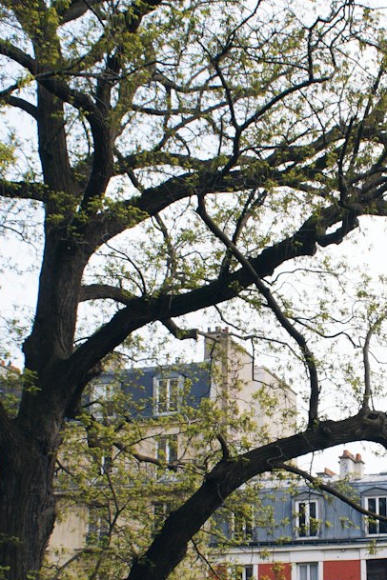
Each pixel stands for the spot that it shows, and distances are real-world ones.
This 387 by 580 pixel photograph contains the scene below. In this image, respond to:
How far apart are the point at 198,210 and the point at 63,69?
229cm

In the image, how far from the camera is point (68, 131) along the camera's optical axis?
50.1 feet

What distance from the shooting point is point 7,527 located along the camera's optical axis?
43.5 ft

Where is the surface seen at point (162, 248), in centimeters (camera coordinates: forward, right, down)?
(1369, -35, -47)

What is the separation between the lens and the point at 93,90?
45.2 ft

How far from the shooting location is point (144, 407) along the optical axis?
18530 mm

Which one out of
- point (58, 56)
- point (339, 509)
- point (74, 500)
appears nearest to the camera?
point (58, 56)

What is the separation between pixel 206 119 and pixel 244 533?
5.35m

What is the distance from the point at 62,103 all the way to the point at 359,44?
4129mm

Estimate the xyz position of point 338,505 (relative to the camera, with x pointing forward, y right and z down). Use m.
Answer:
(36.90, 4.64, 6.90)

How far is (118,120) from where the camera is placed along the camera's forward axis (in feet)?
44.3

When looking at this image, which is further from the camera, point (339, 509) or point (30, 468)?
point (339, 509)

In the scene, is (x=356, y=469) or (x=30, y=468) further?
(x=356, y=469)

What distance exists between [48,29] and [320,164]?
10.5ft

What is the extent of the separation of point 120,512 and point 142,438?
178cm

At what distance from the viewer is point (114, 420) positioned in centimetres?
1530

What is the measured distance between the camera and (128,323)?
1366 cm

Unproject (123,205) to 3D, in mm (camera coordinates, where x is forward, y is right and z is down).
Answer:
(13114, -757, -918)

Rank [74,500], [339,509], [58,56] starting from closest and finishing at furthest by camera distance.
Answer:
[58,56]
[74,500]
[339,509]

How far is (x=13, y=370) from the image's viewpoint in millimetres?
16140

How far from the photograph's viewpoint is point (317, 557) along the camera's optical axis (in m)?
36.3

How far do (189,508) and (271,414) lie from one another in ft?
6.84

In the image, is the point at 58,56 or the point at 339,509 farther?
the point at 339,509
